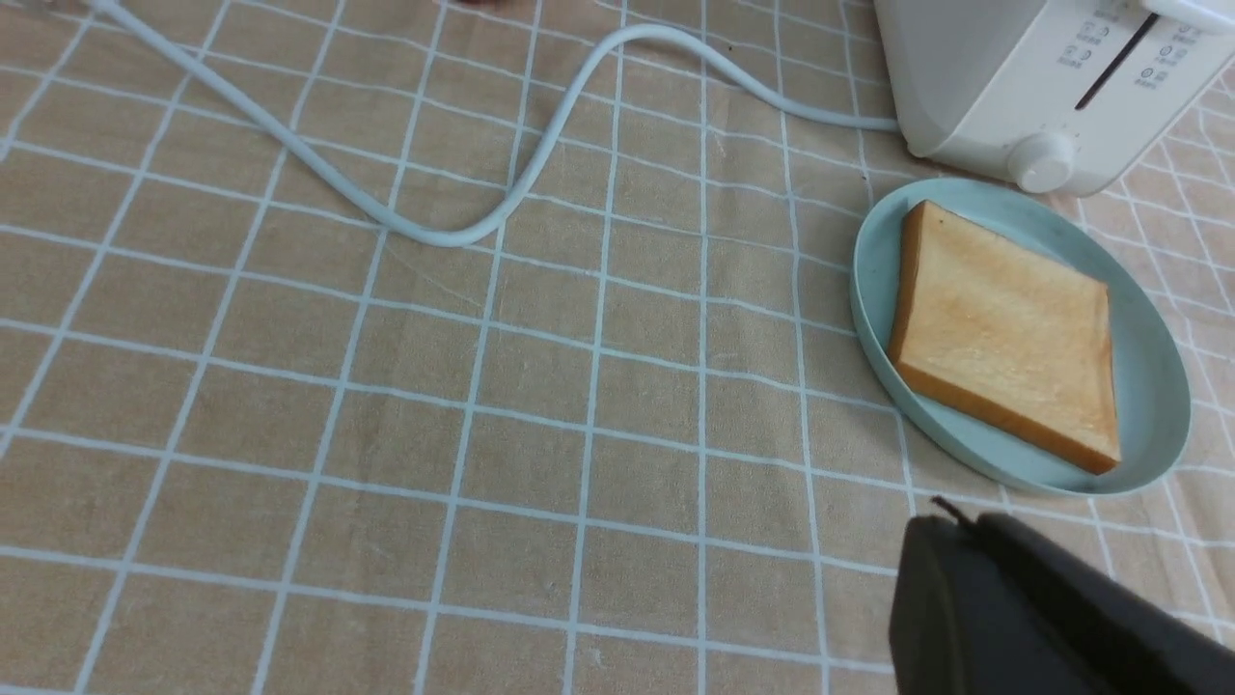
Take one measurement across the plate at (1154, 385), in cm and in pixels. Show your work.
Physical size ≈ 18.5 cm
Opposite edges: (868, 212), (1164, 473)
Size in the image = √((1164 − 868)² + (473 − 212)²) = 395 px
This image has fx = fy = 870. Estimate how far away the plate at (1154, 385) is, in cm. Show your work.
Distance from the camera = focal length × physical size / size in the image = 870 × 18.5 / 395 = 40.7 cm
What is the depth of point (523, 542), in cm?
31.5
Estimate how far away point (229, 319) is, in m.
0.320
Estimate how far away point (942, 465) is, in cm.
39.2
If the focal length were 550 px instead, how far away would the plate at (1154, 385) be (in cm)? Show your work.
Distance from the camera = focal length × physical size / size in the image = 550 × 18.5 / 395 = 25.8 cm
